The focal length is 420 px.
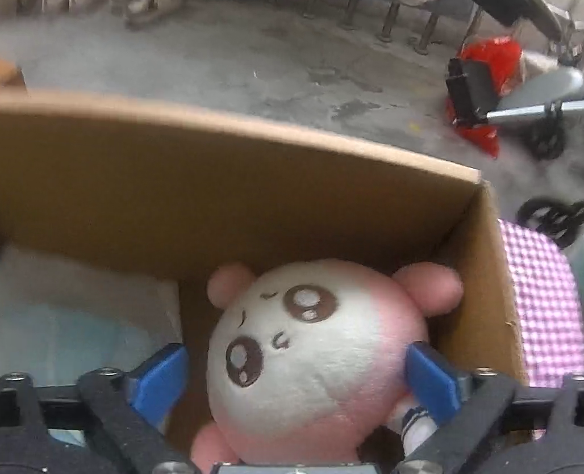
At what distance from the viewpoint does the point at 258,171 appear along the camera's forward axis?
6.17 inches

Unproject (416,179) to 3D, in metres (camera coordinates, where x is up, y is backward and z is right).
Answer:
(0.022, -0.154, 0.047)

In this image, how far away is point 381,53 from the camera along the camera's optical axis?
4.485 ft

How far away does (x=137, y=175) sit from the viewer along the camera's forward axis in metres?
0.162

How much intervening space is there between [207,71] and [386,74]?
1.862 feet

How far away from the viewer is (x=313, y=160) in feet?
0.496

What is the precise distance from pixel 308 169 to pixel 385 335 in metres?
0.066

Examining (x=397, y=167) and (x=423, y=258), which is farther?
(x=423, y=258)

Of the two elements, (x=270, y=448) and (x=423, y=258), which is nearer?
(x=270, y=448)

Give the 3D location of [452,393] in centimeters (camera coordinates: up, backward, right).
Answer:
(-3.6, -8.8, 3.7)

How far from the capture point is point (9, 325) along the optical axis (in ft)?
0.612

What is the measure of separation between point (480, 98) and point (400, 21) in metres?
0.820

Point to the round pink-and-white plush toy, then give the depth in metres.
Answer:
[300, 361], 0.126 metres

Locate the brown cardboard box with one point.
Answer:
(165, 179)

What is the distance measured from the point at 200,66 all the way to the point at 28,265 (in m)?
1.084

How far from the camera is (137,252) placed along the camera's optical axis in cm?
20.5

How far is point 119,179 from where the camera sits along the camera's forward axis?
165mm

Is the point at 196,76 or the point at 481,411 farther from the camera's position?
the point at 196,76

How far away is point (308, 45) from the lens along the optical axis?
131.3cm
